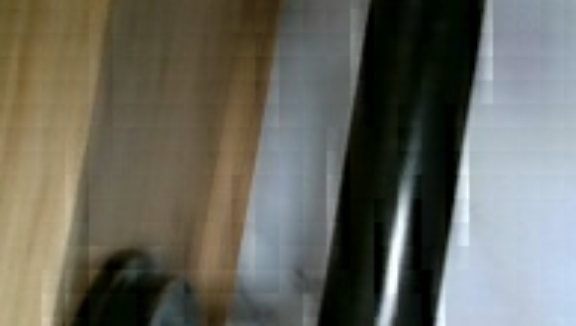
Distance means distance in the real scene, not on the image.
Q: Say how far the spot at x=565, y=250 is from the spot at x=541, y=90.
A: Best guess: 4.6 centimetres.
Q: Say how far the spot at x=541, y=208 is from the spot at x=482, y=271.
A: Best guess: 2.4 centimetres.
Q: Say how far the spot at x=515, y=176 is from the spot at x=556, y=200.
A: Best guess: 1.4 centimetres.
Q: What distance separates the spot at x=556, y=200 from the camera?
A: It's roughly 25.4 centimetres from the lens.
